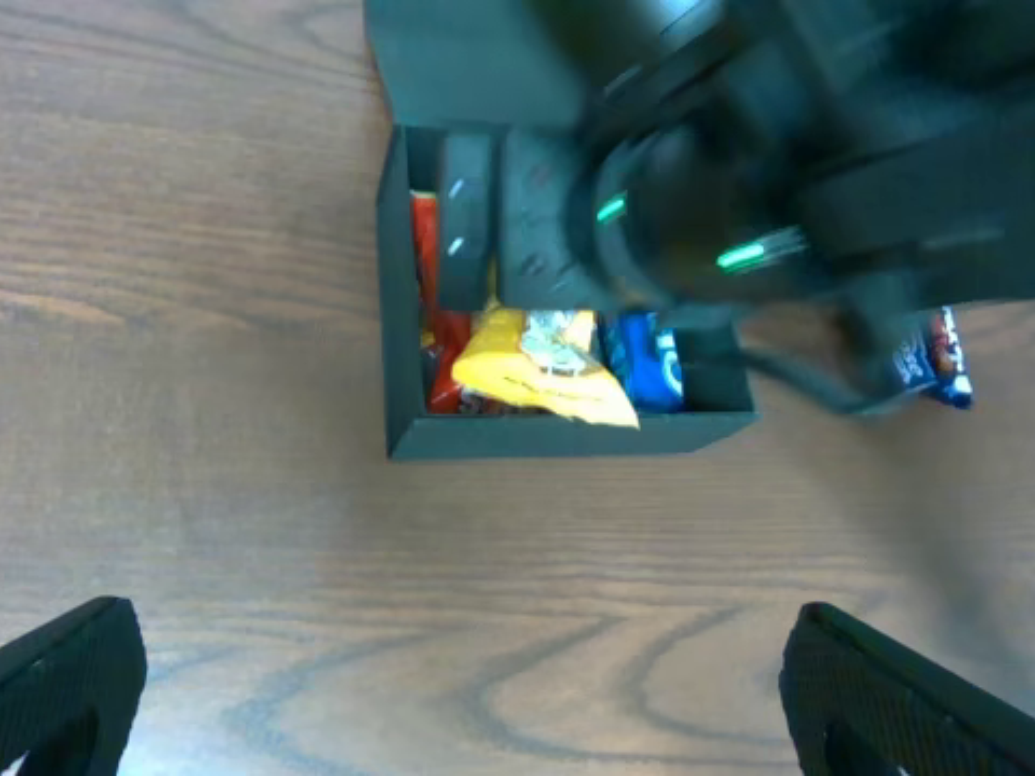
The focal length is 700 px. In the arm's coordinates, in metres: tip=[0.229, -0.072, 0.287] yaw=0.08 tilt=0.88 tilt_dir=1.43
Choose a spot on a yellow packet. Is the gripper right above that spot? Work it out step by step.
Yellow packet: pixel (527, 365)
Where the gripper would land: (305, 666)
Gap right in the picture ≈ 0.088 m
Gap up in the picture ≈ 0.139 m
Picture right, in the arm's axes = (cos(yaw), sin(yaw)) = (cos(0.08), sin(0.08)) = (0.997, 0.080)
Picture up, in the arm's axes = (-sin(yaw), cos(yaw)) = (-0.080, 0.997)
Move = gap right × picture right + gap up × picture up = 0.088 × (0.997, 0.080) + 0.139 × (-0.080, 0.997) = (0.077, 0.146) m
Target = tip + move = (0.229, -0.072) + (0.077, 0.146) = (0.306, 0.074) m
Length of the move = √(0.077² + 0.146²) = 0.165 m
Lined up (within 0.02 m)? 0.165 ≥ 0.02, so no
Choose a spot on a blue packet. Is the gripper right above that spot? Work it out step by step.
Blue packet: pixel (641, 348)
Where the gripper would land: (305, 666)
Gap right in the picture ≈ 0.183 m
Gap up in the picture ≈ 0.186 m
Picture right, in the arm's axes = (cos(yaw), sin(yaw)) = (cos(0.08), sin(0.08)) = (0.997, 0.080)
Picture up, in the arm's axes = (-sin(yaw), cos(yaw)) = (-0.080, 0.997)
Move = gap right × picture right + gap up × picture up = 0.183 × (0.997, 0.080) + 0.186 × (-0.080, 0.997) = (0.168, 0.200) m
Target = tip + move = (0.229, -0.072) + (0.168, 0.200) = (0.397, 0.128) m
Length of the move = √(0.168² + 0.200²) = 0.261 m
Lined up (within 0.02 m)? 0.261 ≥ 0.02, so no
